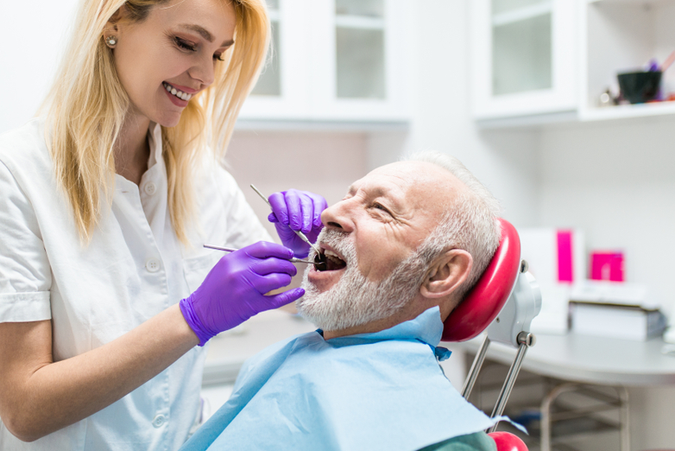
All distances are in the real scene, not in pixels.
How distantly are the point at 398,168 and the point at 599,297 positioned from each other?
147cm

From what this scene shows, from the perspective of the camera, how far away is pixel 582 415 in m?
2.79

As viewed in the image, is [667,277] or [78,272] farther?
[667,277]

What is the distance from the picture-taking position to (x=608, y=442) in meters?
2.78

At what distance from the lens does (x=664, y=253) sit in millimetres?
2497

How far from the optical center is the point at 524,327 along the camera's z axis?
45.3 inches

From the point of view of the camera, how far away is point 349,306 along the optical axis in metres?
1.15

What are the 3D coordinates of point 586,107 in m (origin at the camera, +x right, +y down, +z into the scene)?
(0.89, -0.42, 2.32)

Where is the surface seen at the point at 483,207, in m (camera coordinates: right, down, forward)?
(0.27, -0.03, 1.21)

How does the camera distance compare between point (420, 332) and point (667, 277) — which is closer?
point (420, 332)

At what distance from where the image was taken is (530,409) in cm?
291

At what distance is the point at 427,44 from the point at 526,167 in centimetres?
77

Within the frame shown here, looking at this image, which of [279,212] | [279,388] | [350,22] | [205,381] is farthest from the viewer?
[350,22]

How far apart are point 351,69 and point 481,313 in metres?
1.63

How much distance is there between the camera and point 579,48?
2.32m

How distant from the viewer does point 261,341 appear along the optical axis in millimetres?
2284

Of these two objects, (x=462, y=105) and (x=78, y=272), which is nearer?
(x=78, y=272)

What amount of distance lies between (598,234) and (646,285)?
29 cm

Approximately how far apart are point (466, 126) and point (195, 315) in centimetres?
195

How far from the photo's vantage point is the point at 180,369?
1255 mm

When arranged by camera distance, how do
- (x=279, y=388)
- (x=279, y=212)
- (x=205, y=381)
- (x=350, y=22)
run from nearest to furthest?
(x=279, y=388) < (x=279, y=212) < (x=205, y=381) < (x=350, y=22)

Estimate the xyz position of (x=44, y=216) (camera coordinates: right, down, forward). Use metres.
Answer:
(-0.49, -0.02, 1.06)

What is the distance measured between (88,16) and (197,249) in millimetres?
508
